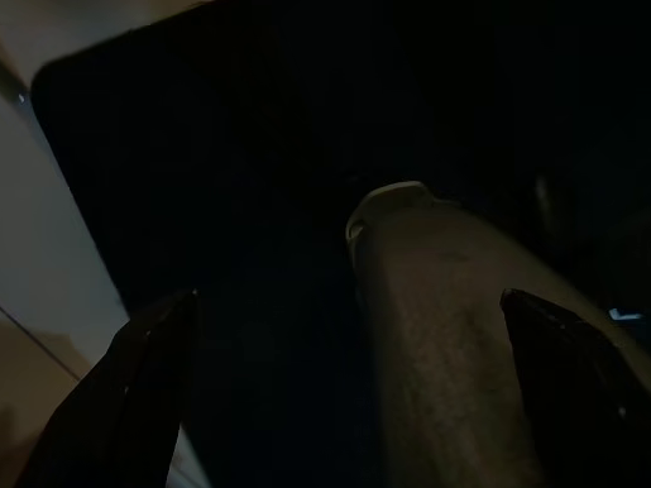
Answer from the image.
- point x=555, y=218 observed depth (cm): 66.3
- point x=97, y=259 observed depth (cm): 64.2
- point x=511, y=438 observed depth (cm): 10.1
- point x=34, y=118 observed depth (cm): 60.3
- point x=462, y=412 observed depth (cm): 10.8
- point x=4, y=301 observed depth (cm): 64.4
